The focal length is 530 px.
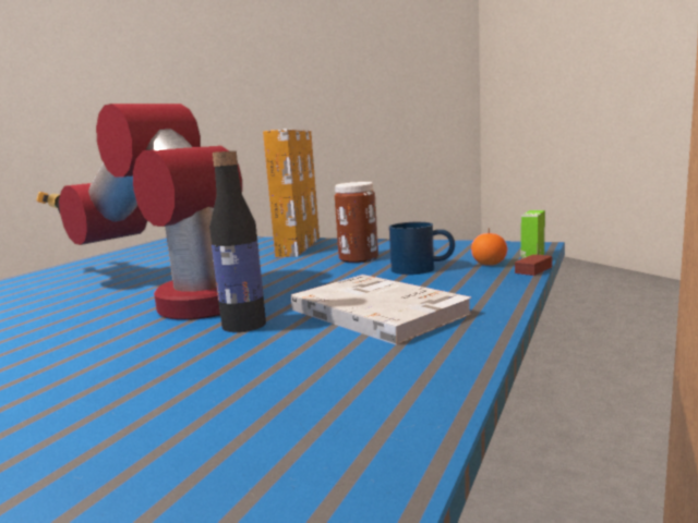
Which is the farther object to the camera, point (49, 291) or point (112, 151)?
point (49, 291)

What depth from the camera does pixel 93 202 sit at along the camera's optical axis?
2.922ft

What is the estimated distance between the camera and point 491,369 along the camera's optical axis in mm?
528

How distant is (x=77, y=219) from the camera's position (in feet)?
2.96

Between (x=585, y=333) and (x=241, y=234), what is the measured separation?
7.775 feet

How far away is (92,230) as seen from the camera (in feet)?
2.94

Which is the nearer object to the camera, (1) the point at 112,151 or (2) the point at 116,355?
(2) the point at 116,355

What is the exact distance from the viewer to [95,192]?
0.88 m

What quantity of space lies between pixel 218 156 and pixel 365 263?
0.45 m

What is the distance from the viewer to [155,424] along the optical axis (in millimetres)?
456

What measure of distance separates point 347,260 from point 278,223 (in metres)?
0.19

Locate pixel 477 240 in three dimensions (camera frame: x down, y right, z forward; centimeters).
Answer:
(-3.7, 22.3, 93.3)

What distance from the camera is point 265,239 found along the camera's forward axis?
137.9 centimetres

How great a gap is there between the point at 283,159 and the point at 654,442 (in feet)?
4.84

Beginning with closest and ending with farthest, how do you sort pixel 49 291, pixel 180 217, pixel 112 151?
pixel 180 217, pixel 112 151, pixel 49 291

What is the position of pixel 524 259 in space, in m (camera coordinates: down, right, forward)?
(-0.003, 0.287, 0.882)

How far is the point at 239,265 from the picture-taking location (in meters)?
0.66

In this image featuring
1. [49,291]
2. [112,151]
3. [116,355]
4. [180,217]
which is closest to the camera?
[116,355]

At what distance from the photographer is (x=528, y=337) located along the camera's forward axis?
0.65 metres

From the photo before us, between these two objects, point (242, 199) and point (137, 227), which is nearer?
point (242, 199)

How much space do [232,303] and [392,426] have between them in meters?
0.31

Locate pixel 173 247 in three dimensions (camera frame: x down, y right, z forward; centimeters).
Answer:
(-2.0, -25.5, 75.3)

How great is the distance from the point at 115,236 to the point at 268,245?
1.321 ft
